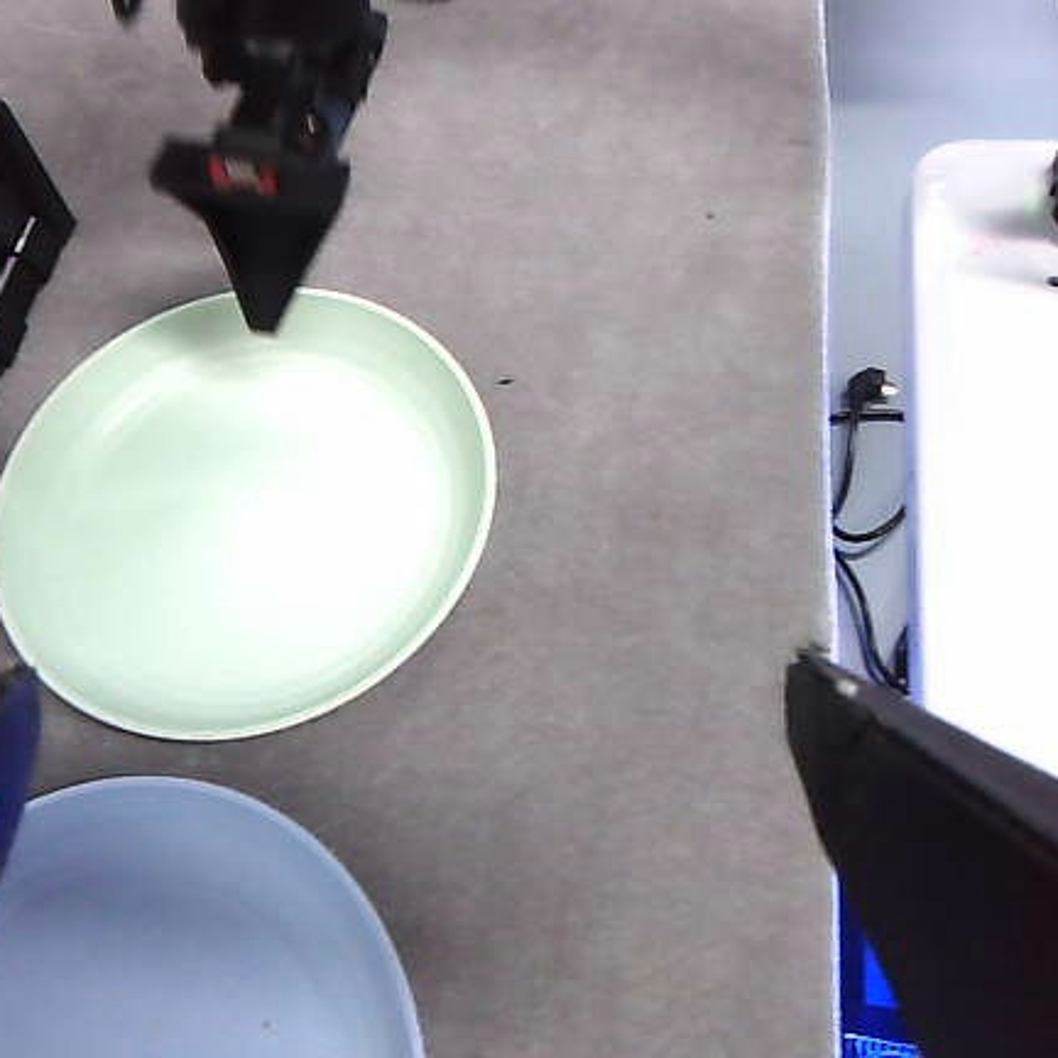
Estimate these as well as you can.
Depth reading at the pale green plate?
a: 45.1 cm
b: 73.5 cm
c: 27.7 cm
d: 17.0 cm
a
Not the length, the width: how wide is the pale green plate?
a: 11.9 cm
b: 20.3 cm
b
